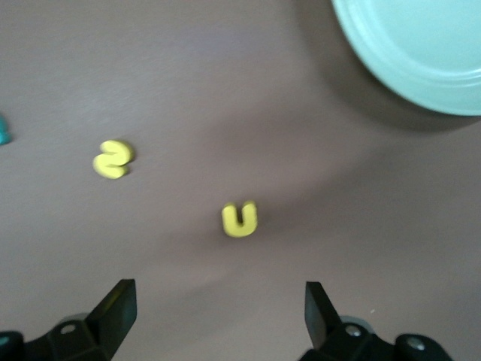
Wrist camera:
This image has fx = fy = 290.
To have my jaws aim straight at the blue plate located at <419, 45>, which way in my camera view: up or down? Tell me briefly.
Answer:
Up, in its own frame.
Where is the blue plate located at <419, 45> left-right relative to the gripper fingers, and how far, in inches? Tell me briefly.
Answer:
Should be 4.9 in right.
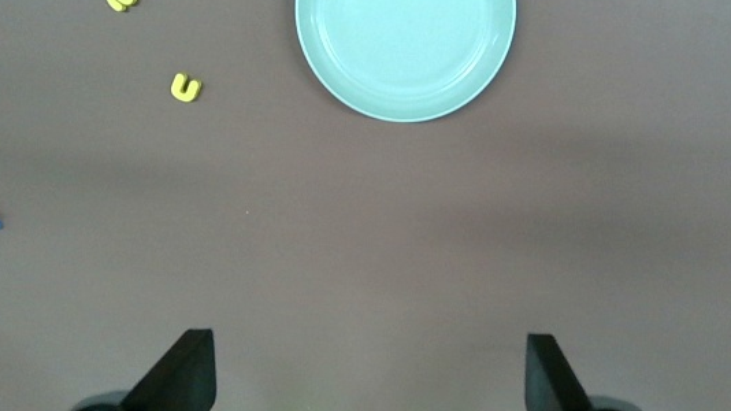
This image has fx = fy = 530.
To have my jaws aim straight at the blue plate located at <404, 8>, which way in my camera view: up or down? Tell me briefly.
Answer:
Up, in its own frame.
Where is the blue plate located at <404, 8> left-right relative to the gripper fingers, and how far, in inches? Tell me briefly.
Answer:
Should be 0.4 in right.
